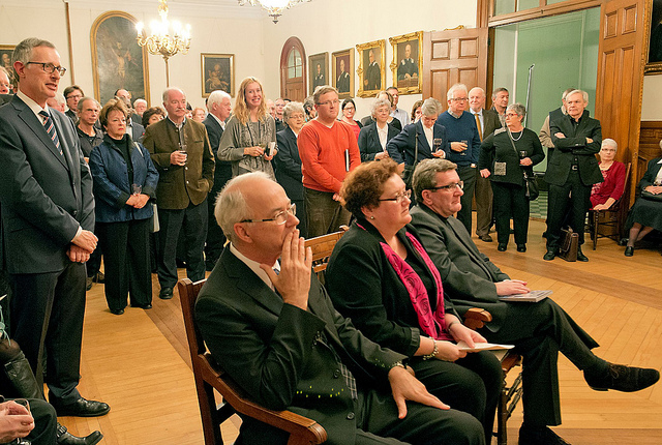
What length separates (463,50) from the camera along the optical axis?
344 inches

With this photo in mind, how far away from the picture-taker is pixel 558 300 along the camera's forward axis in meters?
4.79

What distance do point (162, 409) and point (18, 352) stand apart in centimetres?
116

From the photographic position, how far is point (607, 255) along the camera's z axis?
6.54 m

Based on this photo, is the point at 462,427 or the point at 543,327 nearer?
the point at 462,427

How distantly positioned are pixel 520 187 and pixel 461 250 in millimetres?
3854

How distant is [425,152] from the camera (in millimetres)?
6195

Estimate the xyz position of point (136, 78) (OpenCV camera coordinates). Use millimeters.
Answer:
(-4643, -3436, 13664)

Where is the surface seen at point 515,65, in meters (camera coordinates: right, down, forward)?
(3.54, -3.01, 11.01)

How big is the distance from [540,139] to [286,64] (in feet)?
29.0

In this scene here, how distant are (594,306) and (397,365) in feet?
10.5

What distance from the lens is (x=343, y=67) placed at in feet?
39.7

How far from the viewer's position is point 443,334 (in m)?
2.52

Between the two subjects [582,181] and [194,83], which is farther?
[194,83]

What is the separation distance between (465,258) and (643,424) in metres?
1.19

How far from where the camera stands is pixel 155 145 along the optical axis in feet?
16.0

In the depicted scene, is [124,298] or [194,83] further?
[194,83]

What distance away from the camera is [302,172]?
5.22 m

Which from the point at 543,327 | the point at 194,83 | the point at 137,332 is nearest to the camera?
the point at 543,327

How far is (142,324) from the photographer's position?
4.36 m

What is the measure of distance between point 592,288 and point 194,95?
11.7 metres

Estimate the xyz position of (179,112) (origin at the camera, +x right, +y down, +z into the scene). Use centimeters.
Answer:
(-127, -92, 481)

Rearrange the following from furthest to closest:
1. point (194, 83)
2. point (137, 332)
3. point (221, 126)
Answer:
point (194, 83)
point (221, 126)
point (137, 332)
